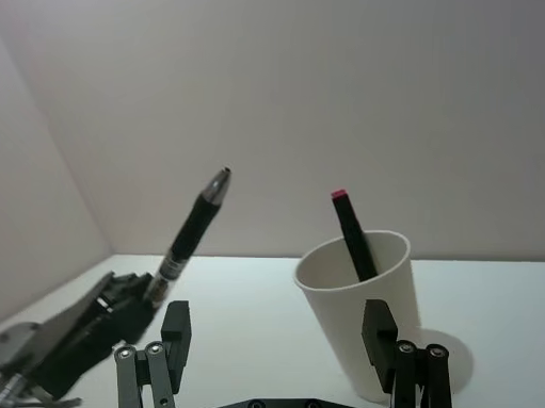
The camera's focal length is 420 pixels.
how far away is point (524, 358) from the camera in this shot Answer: Roughly 12.6 inches
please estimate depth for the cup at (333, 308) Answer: Roughly 11.4 inches
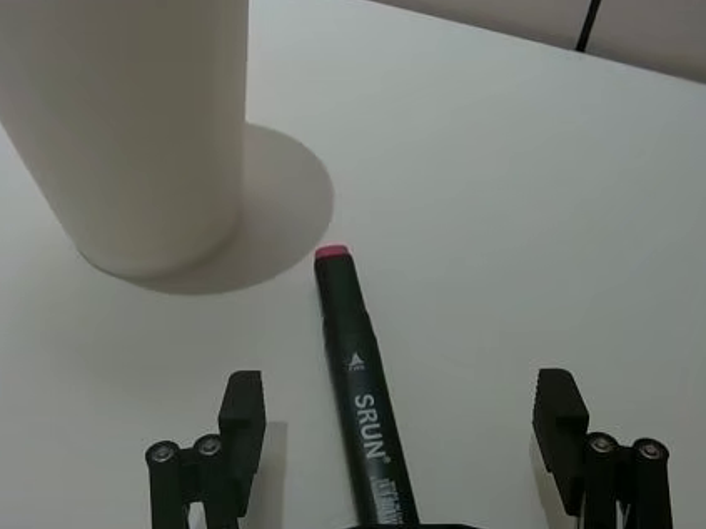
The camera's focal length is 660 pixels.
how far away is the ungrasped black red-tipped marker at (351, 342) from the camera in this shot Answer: Roughly 8.0 inches
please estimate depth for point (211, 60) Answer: Roughly 6.8 inches
